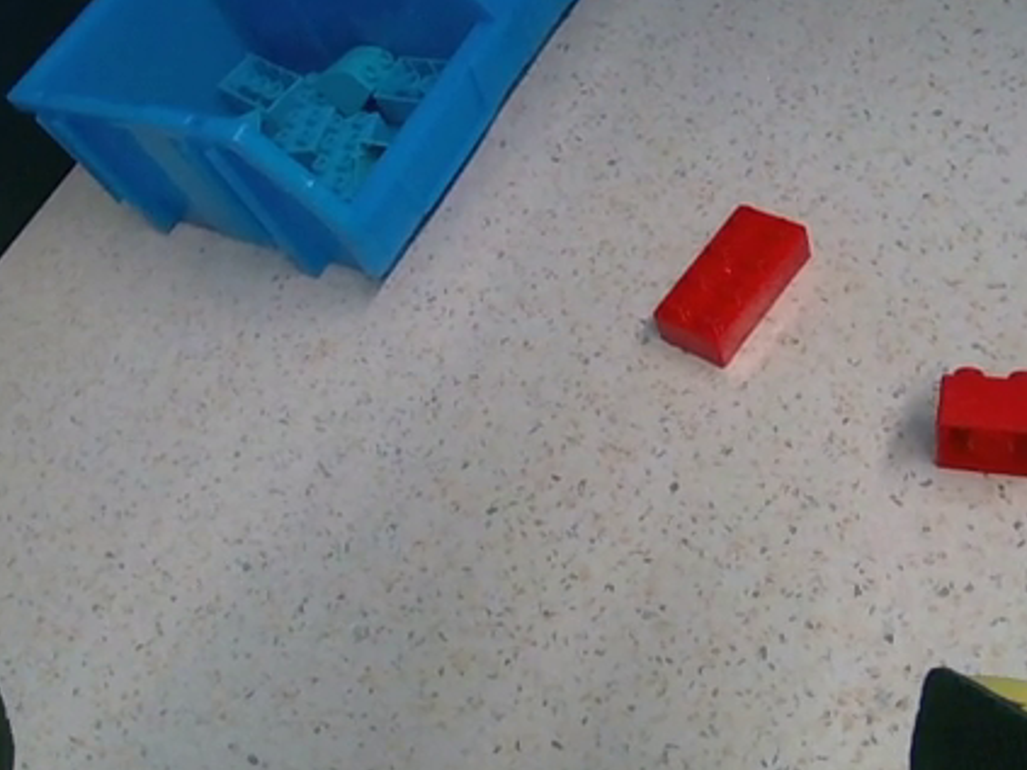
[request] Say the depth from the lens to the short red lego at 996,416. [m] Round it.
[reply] 0.30 metres
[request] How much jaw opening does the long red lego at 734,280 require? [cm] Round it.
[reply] 4 centimetres
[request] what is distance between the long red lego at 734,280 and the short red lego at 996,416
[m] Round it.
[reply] 0.11 metres
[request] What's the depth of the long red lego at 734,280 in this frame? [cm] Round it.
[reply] 38 centimetres
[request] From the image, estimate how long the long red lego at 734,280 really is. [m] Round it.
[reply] 0.07 metres
